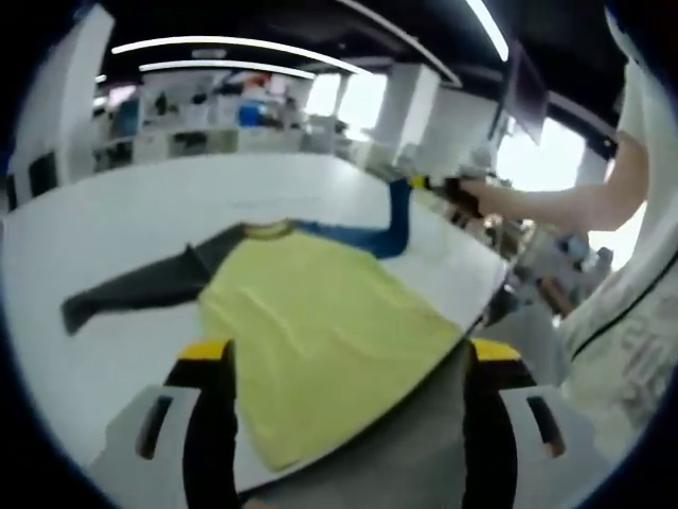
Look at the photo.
Q1. Please report the distance between the lens and the point at <337, 92>.
A1. 6.15 metres.

Q2. Give me the depth of the point at <443, 276>.
A2. 0.51 metres.

Q3. For this image, determine the depth of the point at <238, 111>.
A3. 1.96 metres.

Q4. What's the z-distance of the point at <392, 146> from the camera?
A4. 4.19 metres.

Q5. Which of the point at <386, 130> and the point at <210, 273> is the camera farther from?
A5. The point at <386, 130>.

Q6. What's the depth of the point at <381, 154> in this frame?
A6. 4.12 metres.

Q7. How far does the point at <386, 130> sit from the point at <381, 154>?
A7. 0.69 metres.

Q8. Estimate the real-world distance between the point at <210, 273> and the point at <392, 146>.
A8. 4.53 metres.

